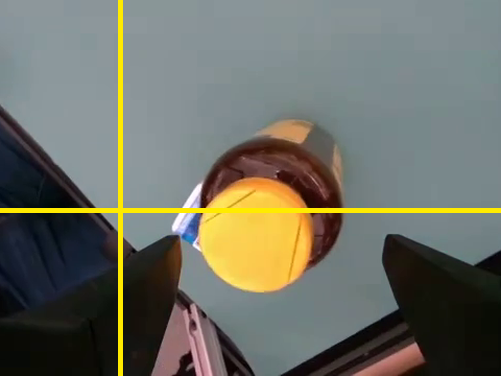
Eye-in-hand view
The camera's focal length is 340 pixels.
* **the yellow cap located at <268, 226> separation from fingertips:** 2.2 centimetres
